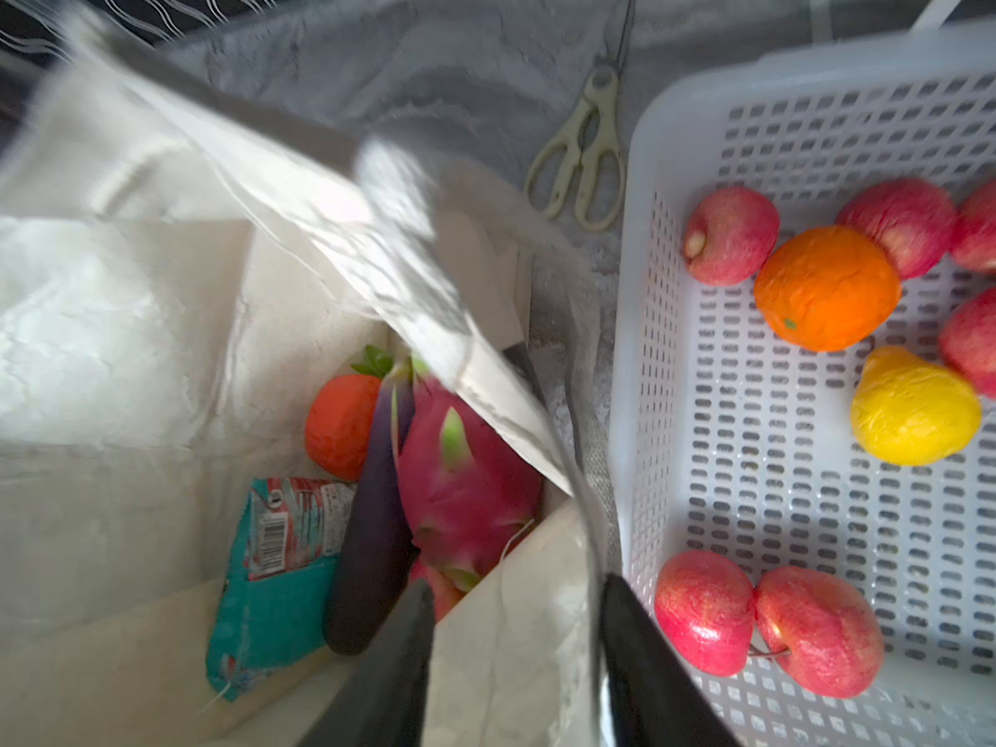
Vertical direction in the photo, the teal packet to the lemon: up.
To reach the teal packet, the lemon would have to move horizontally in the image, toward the left.
